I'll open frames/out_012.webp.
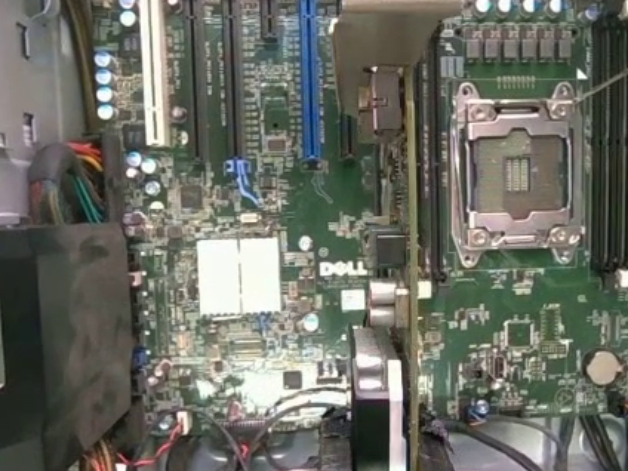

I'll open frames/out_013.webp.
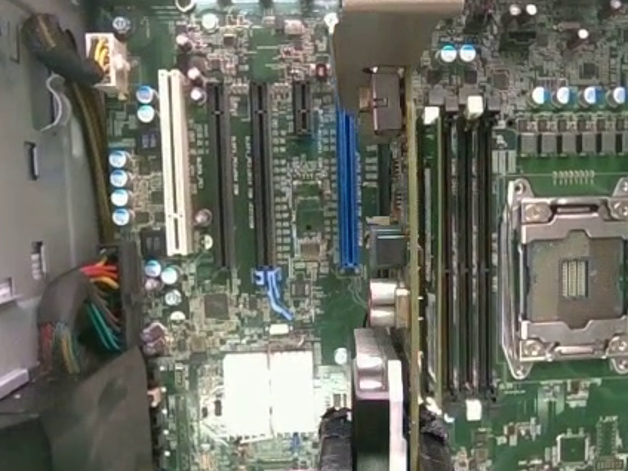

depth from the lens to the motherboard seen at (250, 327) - 29.4 cm.
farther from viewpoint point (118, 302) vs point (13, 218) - Point (118, 302).
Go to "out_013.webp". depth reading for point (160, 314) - 29.4 cm.
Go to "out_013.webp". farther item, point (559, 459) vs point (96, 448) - Point (559, 459).
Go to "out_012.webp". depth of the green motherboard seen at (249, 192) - 32.6 cm.
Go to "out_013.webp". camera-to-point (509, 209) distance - 28.9 cm.
